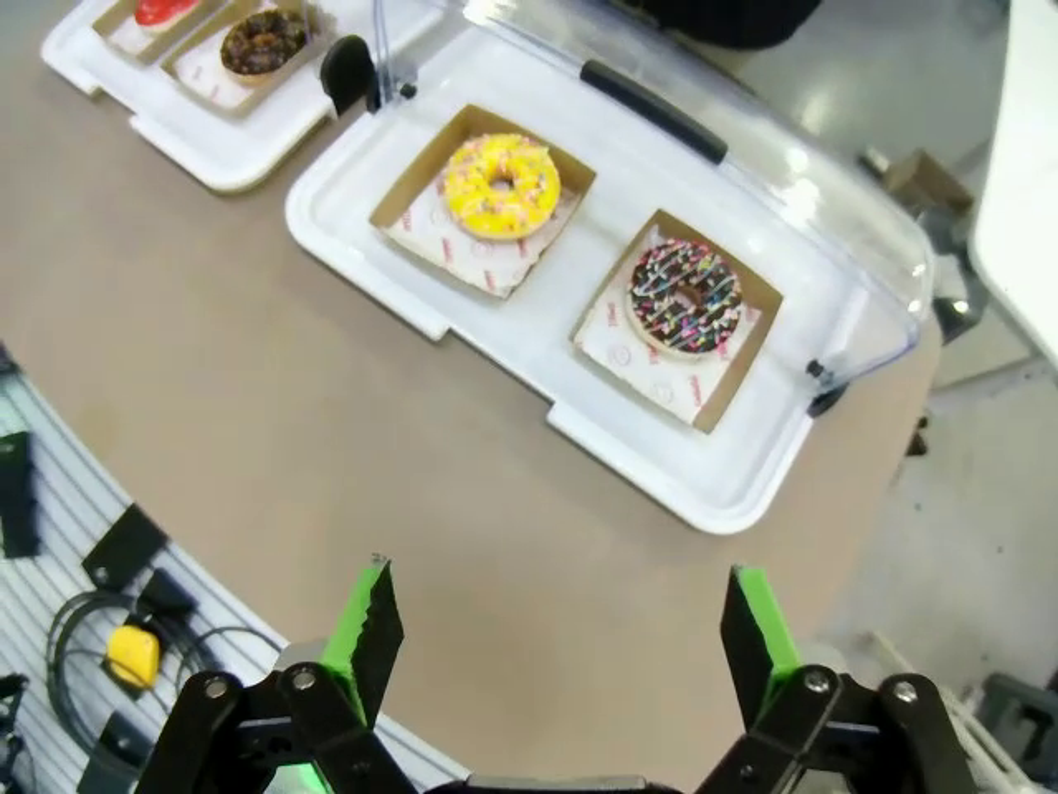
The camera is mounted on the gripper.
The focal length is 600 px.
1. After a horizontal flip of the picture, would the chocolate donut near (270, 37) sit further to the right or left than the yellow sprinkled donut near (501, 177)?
right
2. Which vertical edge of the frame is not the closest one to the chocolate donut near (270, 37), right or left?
right
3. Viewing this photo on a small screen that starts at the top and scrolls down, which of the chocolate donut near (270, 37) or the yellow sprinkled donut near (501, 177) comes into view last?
the yellow sprinkled donut
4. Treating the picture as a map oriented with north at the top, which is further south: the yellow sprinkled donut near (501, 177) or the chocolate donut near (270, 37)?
the yellow sprinkled donut
